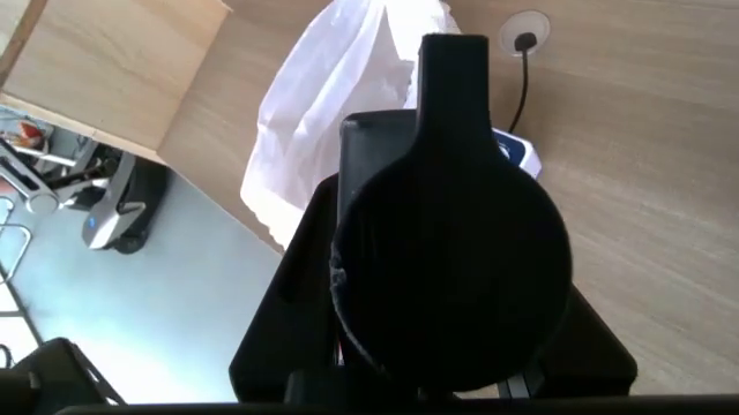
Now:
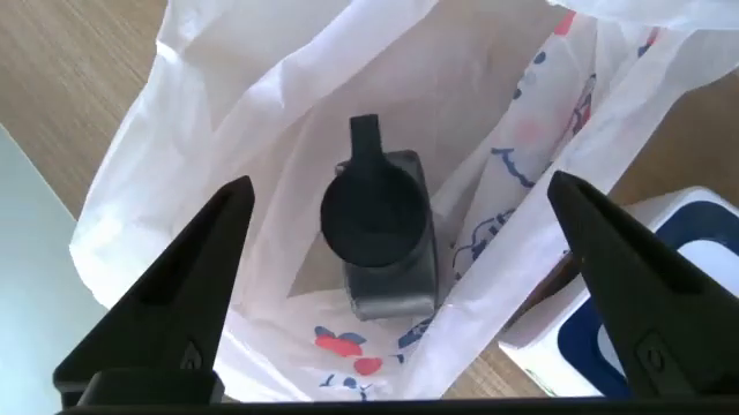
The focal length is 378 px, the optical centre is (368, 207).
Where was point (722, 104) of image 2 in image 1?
[505, 74]
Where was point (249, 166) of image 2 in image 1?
[308, 173]
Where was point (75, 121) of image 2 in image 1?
[236, 182]
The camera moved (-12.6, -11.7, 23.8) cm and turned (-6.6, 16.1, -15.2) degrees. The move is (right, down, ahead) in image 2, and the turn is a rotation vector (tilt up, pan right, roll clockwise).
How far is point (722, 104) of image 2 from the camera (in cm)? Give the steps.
Same point in image 1: (505, 74)
Lens distortion: small
Corrected for the turn = (505, 74) rotated by (6.6, -16.1, 15.2) degrees = (432, 61)
Parallax in x = 432 - 722 = -290 px
Pixels from centre = 432 - 368 = 64 px
Depth = (focal length * move right - pixels from centre * move ahead) / parallax = (378 * (-12.6) - 64 * 23.8) / (-290) = (-4762.8 - 1523.2) / (-290) = -6286 / (-290) = 21.7 cm
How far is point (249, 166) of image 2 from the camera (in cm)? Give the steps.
Same point in image 1: (308, 173)
Lens distortion: small
Corrected for the turn = (308, 173) rotated by (6.6, -16.1, 15.2) degrees = (208, 92)
Parallax in y = 92 - 166 = -74 px
Pixels from centre = 92 - 207 = -115 px
Depth = (focal length * move down - pixels from centre * move ahead) / parallax = (378 * (-11.7) - (-115) * 23.8) / (-74) = (-4422.6 - (-2737)) / (-74) = -1685.6 / (-74) = 22.8 cm
